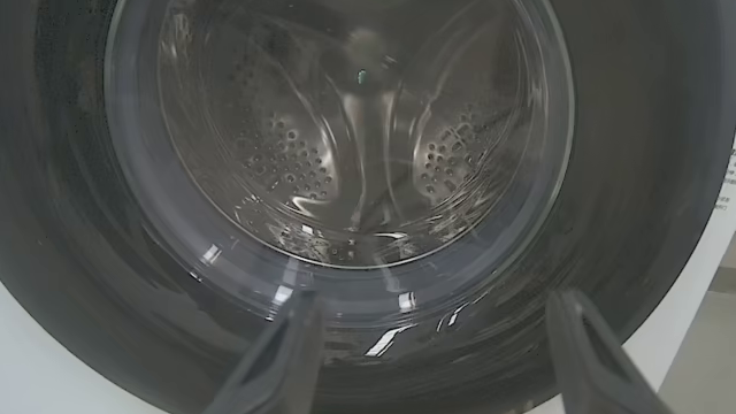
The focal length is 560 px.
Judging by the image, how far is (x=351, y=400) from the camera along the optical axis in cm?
43.0

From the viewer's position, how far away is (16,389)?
0.478 metres

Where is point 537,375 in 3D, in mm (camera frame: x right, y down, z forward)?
(131, 130, 407)

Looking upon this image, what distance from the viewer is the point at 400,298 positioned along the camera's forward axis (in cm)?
45.8

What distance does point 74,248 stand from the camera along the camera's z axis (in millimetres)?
392

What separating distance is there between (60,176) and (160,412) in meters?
0.219

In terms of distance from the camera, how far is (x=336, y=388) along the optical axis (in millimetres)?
429

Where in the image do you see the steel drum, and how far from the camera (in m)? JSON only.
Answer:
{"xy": [354, 147], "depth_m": 0.434}

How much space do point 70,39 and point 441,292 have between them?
0.999 ft

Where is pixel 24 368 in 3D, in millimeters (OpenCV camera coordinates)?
(-274, 132, 469)

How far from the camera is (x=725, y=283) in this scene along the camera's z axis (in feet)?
4.315

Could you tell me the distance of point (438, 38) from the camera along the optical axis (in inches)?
15.23

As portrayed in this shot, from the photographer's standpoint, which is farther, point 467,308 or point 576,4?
point 467,308

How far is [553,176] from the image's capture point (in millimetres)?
387

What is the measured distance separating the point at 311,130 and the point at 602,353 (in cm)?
37.0

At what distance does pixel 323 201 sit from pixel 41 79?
199mm
